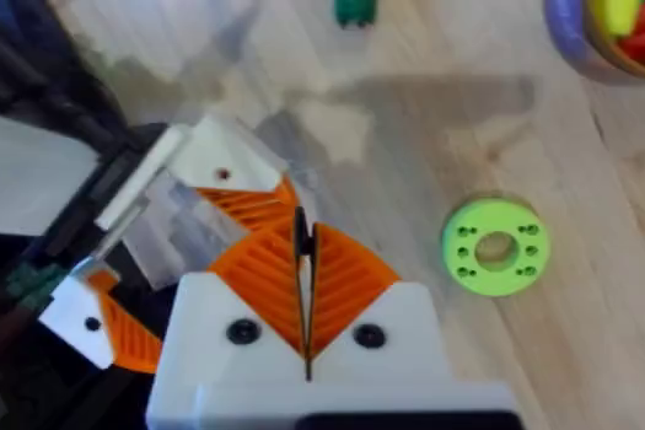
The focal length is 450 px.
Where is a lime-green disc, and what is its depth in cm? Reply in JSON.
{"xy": [489, 219], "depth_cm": 38.9}
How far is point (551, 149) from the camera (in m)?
0.385
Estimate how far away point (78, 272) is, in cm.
27.6
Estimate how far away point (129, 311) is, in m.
0.292
